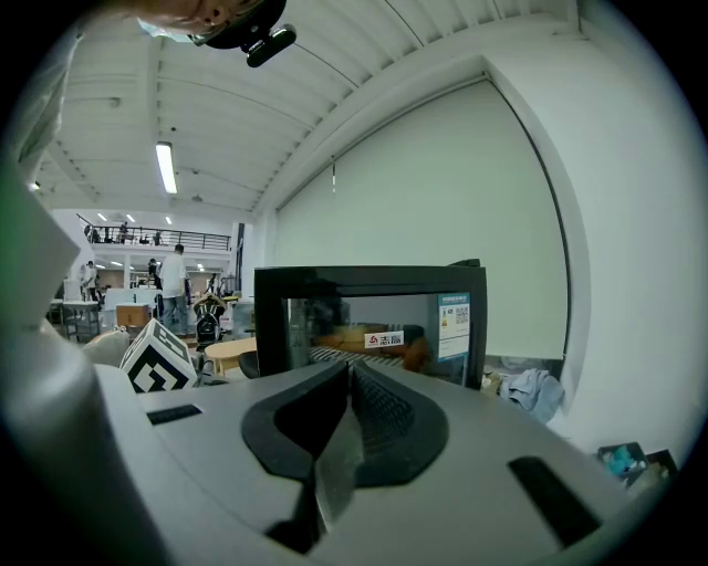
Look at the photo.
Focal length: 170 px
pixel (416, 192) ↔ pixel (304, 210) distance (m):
1.59
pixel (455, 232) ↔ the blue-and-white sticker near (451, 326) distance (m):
0.89
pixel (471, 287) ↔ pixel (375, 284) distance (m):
0.18
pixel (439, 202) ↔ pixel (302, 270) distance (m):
1.10
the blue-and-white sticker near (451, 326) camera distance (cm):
26
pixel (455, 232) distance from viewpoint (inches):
36
